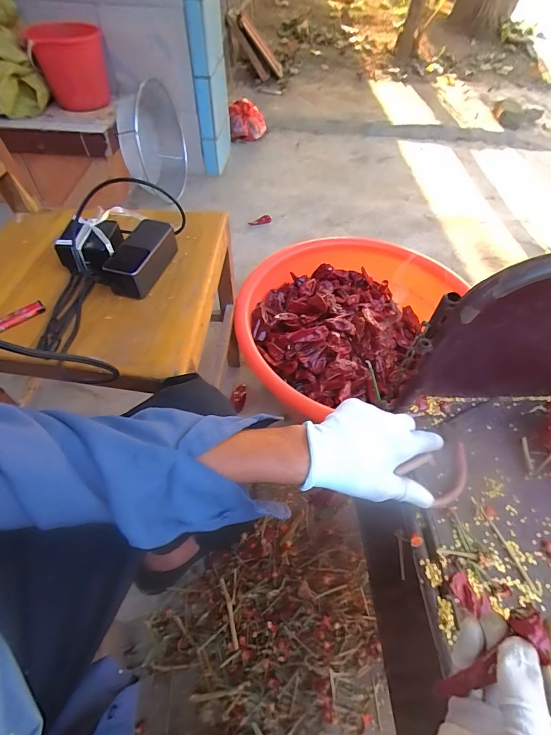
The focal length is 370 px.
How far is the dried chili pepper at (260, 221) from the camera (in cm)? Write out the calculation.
Opposite edges: (248, 225), (271, 218)
Physical size: about 9.4 cm
Size in pixels = sqrt((271 - 248)^2 + (225 - 218)^2) = 24 px
Depth = focal length * physical size / size in pixels = 370 * 9.4 / 24 = 144.9 cm
